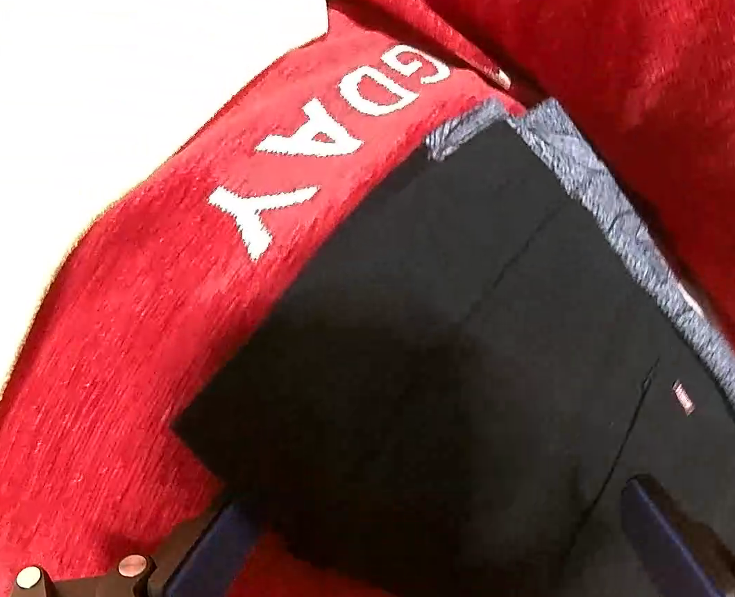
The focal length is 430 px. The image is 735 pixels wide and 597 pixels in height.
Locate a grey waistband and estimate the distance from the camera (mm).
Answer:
(679, 295), 171 mm

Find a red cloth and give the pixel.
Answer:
(679, 16)

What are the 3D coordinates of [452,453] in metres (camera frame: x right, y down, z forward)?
(0.026, 0.050, 0.129)

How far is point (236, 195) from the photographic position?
14.9 centimetres

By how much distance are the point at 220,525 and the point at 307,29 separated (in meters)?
0.208

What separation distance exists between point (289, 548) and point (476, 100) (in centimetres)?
20.3

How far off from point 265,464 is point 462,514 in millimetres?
66

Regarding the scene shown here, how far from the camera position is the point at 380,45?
194 mm

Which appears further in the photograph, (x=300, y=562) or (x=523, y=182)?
(x=523, y=182)

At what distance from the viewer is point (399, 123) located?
17.4 cm

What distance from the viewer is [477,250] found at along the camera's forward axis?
14.8 cm

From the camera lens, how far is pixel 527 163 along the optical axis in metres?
0.163

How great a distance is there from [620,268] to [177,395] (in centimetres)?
18.2

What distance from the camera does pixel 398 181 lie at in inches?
6.07

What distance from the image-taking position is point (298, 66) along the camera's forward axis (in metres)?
0.178

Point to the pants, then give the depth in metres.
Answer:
(472, 365), 0.138 metres

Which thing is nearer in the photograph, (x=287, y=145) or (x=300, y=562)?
(x=300, y=562)

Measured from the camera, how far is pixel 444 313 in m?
0.140

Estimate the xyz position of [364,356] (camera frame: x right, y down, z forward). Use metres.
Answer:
(-0.001, 0.017, 0.130)
